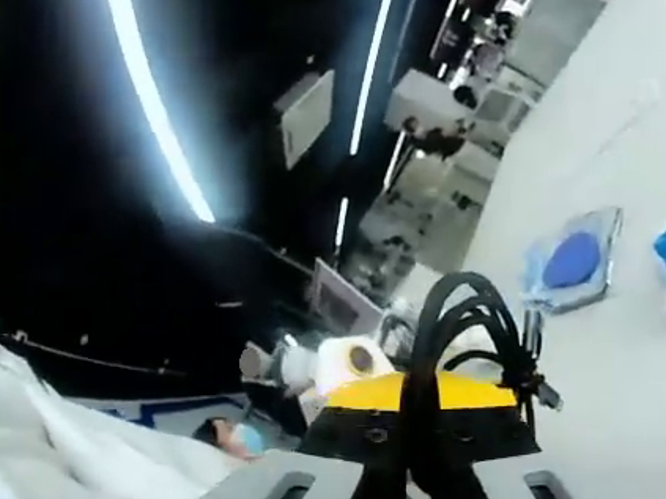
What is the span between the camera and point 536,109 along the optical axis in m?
0.886

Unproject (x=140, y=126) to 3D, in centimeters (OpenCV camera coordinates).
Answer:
(-149.7, -84.1, 207.5)

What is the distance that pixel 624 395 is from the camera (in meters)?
0.167

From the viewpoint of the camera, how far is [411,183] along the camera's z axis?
504.7 centimetres

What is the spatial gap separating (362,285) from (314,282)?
15.140 feet

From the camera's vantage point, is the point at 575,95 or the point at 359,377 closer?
the point at 359,377

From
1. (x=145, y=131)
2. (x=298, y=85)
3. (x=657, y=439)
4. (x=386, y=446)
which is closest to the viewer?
(x=386, y=446)

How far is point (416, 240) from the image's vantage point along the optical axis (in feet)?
17.252

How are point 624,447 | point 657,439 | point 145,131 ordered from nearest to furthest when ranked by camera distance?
point 657,439
point 624,447
point 145,131

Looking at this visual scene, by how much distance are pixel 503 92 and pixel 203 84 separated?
8.496 ft

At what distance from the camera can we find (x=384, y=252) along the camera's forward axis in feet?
18.018

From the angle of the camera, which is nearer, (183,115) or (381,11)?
(183,115)

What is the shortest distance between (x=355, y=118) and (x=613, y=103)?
462.6 centimetres

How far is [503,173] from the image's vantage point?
0.992m

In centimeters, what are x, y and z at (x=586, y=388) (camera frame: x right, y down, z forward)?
(21.8, 13.6, 21.9)

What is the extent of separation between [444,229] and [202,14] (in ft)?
13.875

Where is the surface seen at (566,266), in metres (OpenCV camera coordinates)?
(0.283, 0.027, 0.338)

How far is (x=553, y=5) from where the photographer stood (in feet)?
2.368

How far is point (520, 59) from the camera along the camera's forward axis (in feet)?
3.210

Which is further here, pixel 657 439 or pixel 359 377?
pixel 359 377

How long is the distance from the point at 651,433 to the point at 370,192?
5474 mm

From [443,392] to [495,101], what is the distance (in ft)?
10.463

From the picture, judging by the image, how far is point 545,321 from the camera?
1.153 feet
